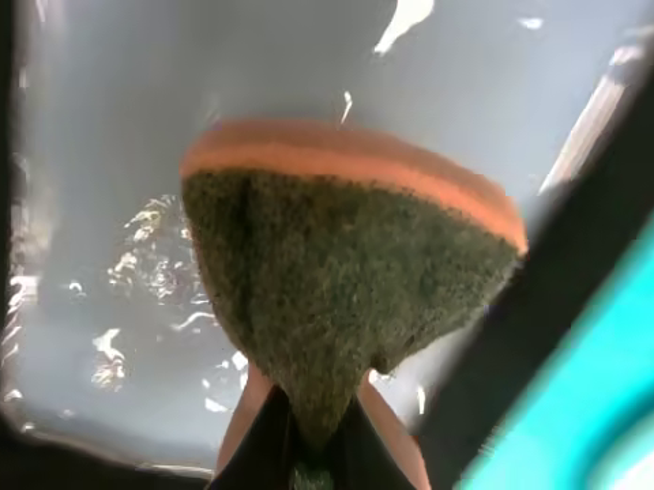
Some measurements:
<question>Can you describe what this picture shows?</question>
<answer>A gripper is pinching a sponge with a dark green face and an orange edge above a shiny grey surface, with a black strip and something turquoise to the right.</answer>
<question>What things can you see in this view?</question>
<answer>A sponge, gripper fingers, a shiny grey surface, a black strip and something turquoise</answer>
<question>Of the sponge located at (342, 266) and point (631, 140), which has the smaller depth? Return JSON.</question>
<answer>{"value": "sponge located at (342, 266)"}</answer>
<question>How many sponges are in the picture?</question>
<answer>Just one</answer>
